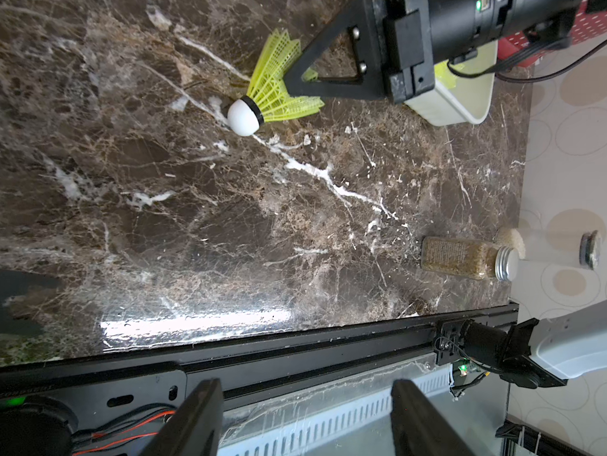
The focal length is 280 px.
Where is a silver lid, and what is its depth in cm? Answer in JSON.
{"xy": [508, 258], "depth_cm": 34.9}
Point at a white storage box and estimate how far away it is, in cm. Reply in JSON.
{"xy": [445, 107], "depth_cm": 35.0}
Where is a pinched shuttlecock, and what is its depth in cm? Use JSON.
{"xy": [266, 103], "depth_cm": 23.0}
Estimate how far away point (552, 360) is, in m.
0.374
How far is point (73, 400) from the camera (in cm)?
18.0
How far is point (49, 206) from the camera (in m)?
0.176
